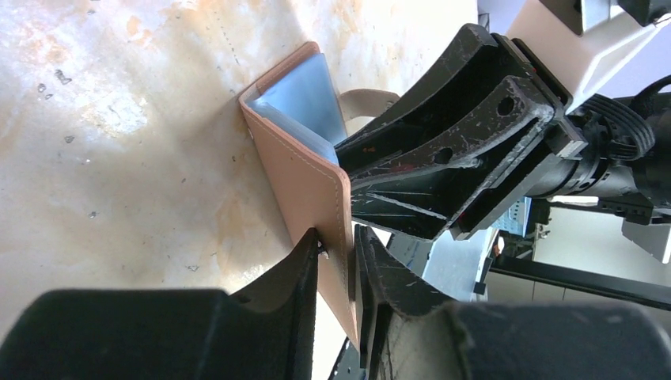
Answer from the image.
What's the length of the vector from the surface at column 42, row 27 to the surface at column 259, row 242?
Around 12.5 cm.
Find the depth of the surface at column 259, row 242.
18.9 cm from the camera.
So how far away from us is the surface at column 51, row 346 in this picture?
Depth: 3.1 cm.
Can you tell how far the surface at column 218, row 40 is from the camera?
Depth: 15.1 cm.
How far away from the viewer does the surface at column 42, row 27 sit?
10.0 cm or so.
